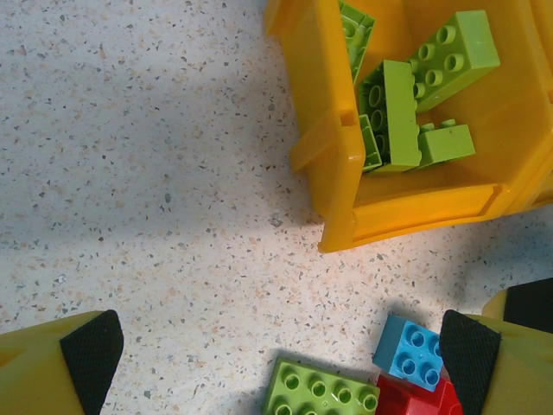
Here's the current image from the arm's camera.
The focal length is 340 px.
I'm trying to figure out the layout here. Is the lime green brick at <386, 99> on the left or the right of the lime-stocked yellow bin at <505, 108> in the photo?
Left.

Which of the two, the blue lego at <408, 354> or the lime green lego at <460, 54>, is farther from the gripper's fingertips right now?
The lime green lego.

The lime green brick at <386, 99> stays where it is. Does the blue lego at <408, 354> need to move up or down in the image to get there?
Up.

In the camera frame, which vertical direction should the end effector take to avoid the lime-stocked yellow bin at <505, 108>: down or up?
Down.

